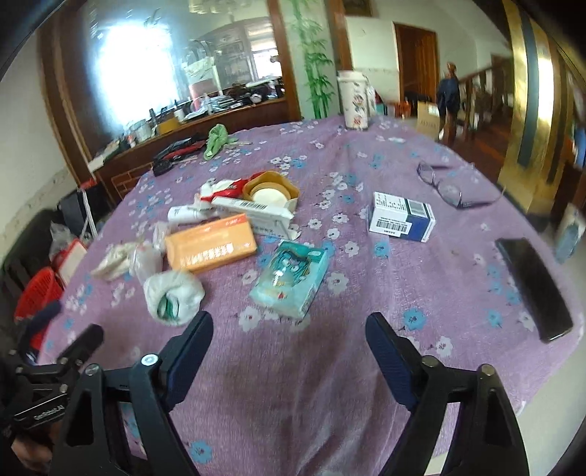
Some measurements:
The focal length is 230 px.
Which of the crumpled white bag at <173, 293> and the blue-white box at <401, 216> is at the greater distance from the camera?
The blue-white box, I'd say.
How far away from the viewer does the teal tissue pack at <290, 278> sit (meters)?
0.210 m or so.
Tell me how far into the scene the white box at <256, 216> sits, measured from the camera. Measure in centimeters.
26.1 cm, roughly.
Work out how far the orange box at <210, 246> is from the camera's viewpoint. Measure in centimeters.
Somewhere near 24.6 cm.
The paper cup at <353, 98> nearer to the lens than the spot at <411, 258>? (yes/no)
No
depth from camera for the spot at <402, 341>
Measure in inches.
Roughly 3.2 in from the viewpoint.
